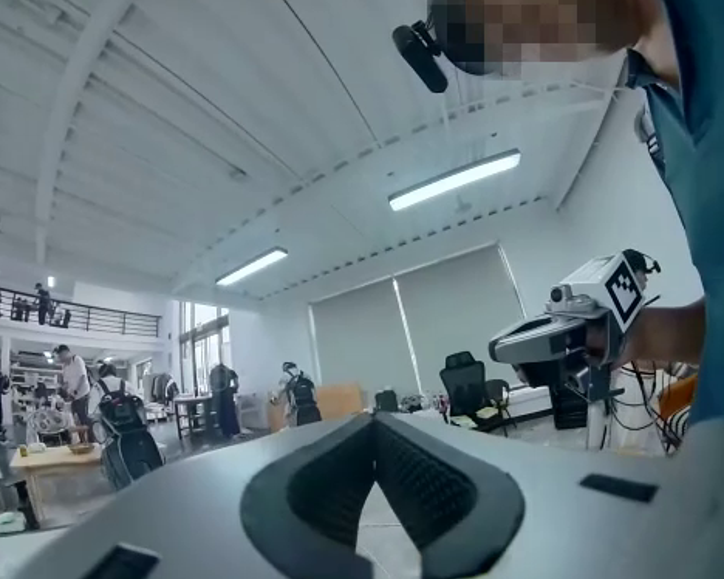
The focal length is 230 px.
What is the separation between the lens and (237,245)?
267.6 cm

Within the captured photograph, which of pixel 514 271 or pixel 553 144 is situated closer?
pixel 553 144

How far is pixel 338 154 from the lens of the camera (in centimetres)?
177.5

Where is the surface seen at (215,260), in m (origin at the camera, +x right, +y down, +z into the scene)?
(-1.983, -0.399, 2.885)

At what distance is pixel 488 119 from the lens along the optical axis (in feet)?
4.913

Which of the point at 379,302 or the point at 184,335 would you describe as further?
the point at 184,335

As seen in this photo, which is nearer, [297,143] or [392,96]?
[392,96]

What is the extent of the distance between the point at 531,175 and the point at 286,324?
459.1cm

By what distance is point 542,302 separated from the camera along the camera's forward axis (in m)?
2.801

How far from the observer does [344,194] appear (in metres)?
2.257

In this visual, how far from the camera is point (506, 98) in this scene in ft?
4.509

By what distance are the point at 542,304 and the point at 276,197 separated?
11.786 feet

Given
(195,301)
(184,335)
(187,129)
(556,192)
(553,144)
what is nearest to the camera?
(187,129)

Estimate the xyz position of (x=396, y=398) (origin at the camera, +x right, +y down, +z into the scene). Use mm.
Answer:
(563, 1774, 3554)

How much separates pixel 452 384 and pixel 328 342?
92.45 inches

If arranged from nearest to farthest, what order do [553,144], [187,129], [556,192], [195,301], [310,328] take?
[187,129], [553,144], [556,192], [195,301], [310,328]

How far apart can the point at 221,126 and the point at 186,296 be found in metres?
2.978

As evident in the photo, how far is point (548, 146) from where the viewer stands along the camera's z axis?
1848 mm

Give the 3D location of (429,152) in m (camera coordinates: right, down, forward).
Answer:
(0.597, -1.234, 1.892)

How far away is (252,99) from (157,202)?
1.351 m

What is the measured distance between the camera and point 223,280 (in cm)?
271.8

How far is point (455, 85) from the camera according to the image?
1291 millimetres

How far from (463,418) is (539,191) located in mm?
3123
